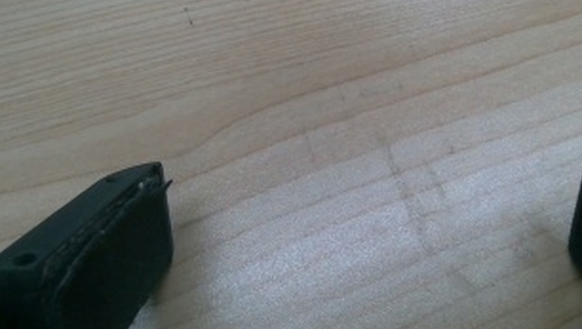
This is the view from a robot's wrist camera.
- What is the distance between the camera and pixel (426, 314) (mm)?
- Looks like 90 mm.
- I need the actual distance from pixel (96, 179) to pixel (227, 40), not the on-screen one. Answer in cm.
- Estimated: 5.5 cm.
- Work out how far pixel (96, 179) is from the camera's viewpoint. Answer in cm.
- Depth: 11.4 cm.
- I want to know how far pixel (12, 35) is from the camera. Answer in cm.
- About 13.8 cm from the camera.
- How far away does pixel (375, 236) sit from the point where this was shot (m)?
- The camera is 0.099 m from pixel (375, 236).
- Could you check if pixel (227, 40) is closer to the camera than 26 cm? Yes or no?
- yes
